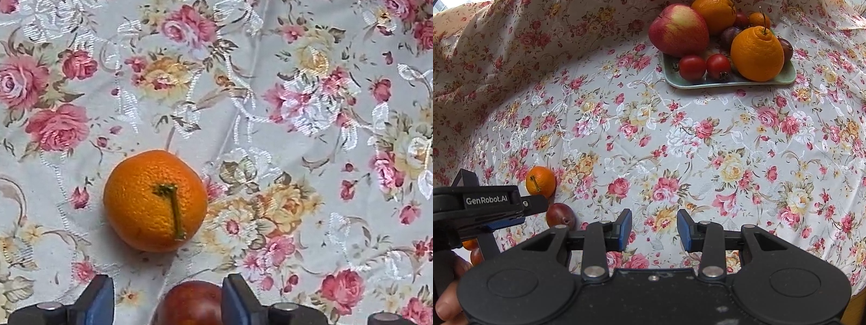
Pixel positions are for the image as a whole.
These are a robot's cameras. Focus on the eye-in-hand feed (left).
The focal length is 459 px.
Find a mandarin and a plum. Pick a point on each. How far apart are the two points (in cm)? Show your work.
Mandarin: at (156, 201), depth ≈ 18.1 cm
Plum: at (190, 322), depth ≈ 17.5 cm
Gap in the image plane ≈ 5.0 cm
Depth gap = 18.1 - 17.5 = 0.6 cm
Distance = sqrt(gap in the image plane^2 + depth gap^2) = sqrt(5.0^2 + 0.6^2) = 5.0 cm
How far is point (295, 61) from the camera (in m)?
0.238
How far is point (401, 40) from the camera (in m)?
0.254
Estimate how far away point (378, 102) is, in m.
0.243
